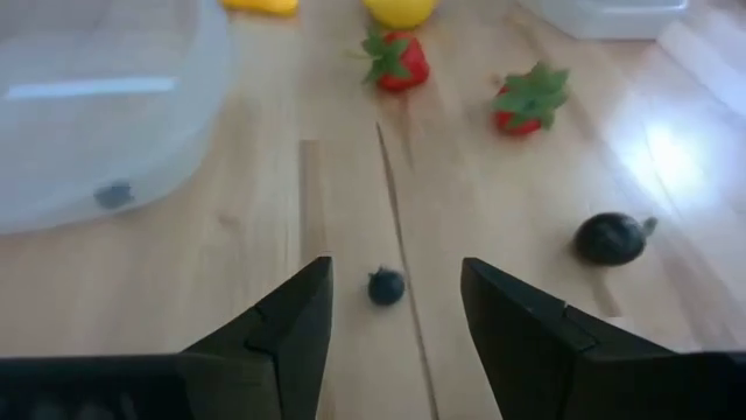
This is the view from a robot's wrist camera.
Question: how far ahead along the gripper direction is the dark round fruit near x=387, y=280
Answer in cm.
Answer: About 3.5cm, forward only.

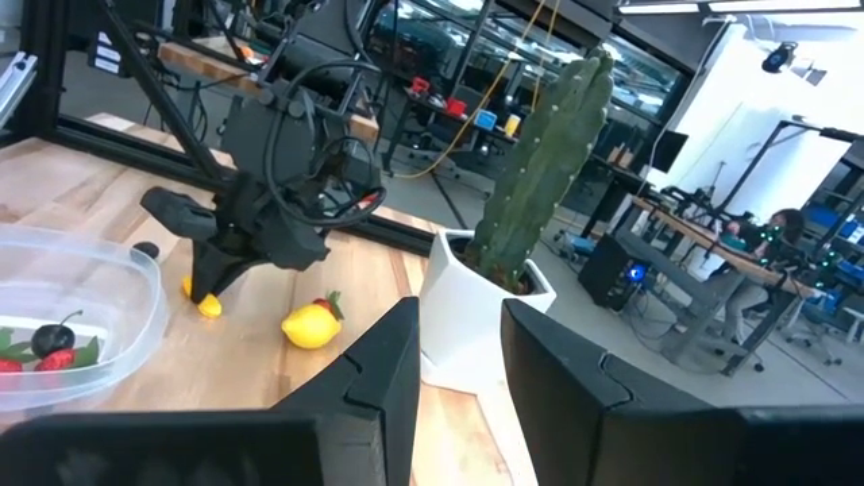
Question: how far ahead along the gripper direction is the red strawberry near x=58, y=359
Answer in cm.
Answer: About 14.7cm, forward only.

